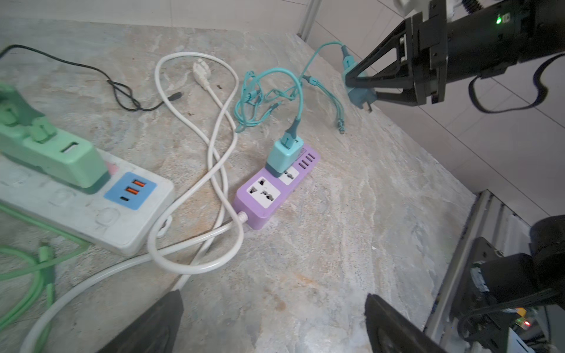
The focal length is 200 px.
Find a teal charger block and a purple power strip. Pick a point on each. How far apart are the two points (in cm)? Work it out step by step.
Teal charger block: pixel (283, 156), depth ~ 24.0 cm
Purple power strip: pixel (246, 204), depth ~ 23.6 cm
Difference across the image ~ 7.0 cm
Depth difference = 24.0 - 23.6 = 0.4 cm
Total distance = sqrt(difference across the image**2 + depth difference**2) = sqrt(7.0**2 + 0.4**2) = 7.0 cm
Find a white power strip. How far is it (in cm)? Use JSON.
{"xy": [109, 222], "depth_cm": 17.8}
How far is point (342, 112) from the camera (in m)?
0.495
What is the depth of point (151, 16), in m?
0.454
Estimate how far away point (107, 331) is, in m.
0.165
